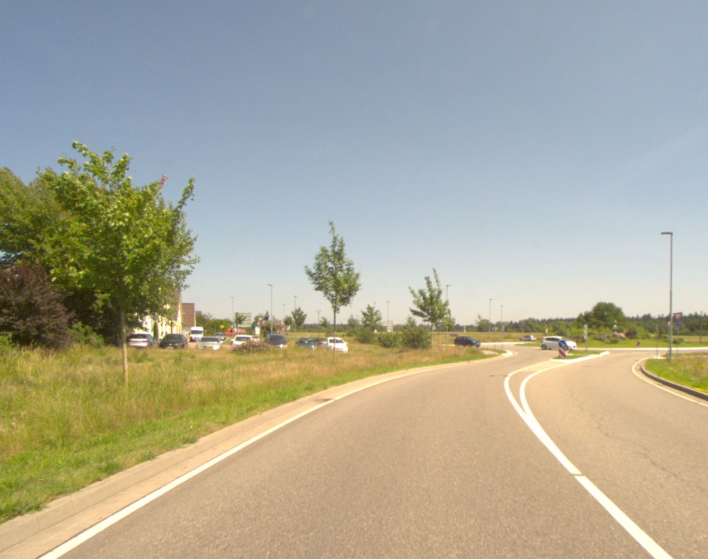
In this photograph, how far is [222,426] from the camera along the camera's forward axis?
788cm

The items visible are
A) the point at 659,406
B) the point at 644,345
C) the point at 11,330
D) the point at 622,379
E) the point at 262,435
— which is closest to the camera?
the point at 262,435

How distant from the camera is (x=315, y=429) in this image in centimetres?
829

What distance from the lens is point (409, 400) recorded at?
11.9m

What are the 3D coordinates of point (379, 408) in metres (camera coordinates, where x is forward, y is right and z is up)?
(10.40, 0.63, -2.99)

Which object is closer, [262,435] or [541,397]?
[262,435]

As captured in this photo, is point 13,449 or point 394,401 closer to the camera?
point 13,449

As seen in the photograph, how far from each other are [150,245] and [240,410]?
4.44 metres

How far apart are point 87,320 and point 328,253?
62.9ft

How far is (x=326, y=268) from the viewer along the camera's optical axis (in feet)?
83.9

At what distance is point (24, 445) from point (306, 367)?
1369cm

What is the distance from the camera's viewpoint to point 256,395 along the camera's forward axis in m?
12.7

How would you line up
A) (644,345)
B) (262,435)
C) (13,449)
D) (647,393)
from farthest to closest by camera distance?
1. (644,345)
2. (647,393)
3. (262,435)
4. (13,449)

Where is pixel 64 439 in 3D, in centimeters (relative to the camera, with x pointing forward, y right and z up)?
(667, -404, -228)

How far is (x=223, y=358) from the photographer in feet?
88.5

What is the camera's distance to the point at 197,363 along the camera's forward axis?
22.7m

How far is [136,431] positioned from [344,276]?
18.2 metres

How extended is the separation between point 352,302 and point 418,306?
1496 centimetres

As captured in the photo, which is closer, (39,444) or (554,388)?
(39,444)

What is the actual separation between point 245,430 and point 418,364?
67.1ft

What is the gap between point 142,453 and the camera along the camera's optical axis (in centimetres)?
634

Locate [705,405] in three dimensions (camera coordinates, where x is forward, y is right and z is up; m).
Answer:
(11.55, 9.65, -3.40)

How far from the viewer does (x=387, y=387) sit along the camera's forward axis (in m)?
15.1
